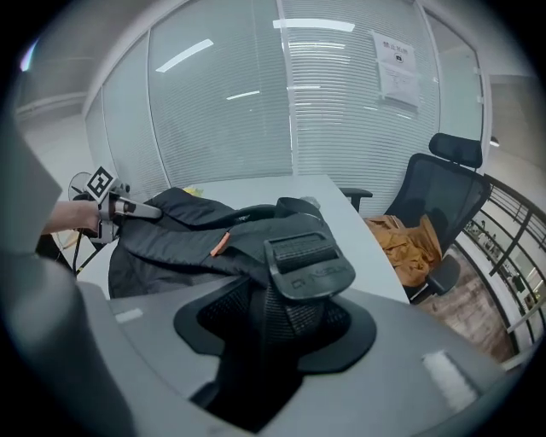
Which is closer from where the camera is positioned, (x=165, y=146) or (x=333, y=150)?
(x=333, y=150)

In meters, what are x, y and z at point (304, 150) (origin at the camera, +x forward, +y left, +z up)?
(0.704, -0.170, 0.384)

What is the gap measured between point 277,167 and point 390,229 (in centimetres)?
77.2

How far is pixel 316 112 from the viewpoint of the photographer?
0.582 meters

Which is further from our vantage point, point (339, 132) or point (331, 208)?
point (339, 132)

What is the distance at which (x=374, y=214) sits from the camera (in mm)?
829

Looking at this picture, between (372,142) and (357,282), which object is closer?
(357,282)

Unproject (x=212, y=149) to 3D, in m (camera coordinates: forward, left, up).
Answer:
(0.765, 0.434, 0.446)

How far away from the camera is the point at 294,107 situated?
57.6cm

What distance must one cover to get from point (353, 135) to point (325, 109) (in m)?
0.218

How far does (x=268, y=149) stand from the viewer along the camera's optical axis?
73.4 centimetres

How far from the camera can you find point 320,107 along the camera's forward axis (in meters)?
0.567

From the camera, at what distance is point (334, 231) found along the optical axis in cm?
30.3

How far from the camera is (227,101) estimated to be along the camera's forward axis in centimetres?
59.2

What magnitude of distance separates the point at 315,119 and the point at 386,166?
0.551m

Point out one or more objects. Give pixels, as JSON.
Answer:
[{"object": "black buckle", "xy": [306, 265]}]

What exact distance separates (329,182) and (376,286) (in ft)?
1.813

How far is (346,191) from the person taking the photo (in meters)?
0.650
